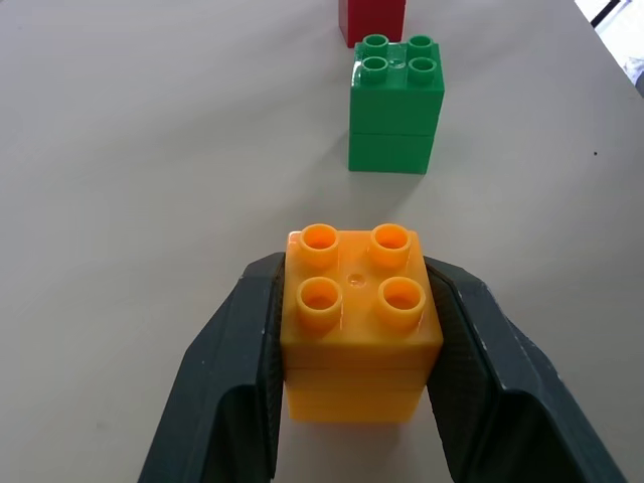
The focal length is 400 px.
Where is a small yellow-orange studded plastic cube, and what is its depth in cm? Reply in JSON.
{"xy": [360, 319], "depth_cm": 7.6}
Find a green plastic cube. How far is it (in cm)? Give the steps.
Position in the image: (396, 83)
Edge pixels: (352, 83), (443, 87)
Size in pixels = √((443 − 352)² + (87 − 83)²) = 91 px
True size ≈ 3.1 cm
Depth = focal length × true size ÷ size in pixels = 400 × 3.1 ÷ 91 = 13.6 cm
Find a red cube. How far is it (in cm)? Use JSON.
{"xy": [360, 17], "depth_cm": 20.9}
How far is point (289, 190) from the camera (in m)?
0.156
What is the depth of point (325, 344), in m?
0.073
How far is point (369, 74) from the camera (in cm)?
13.5
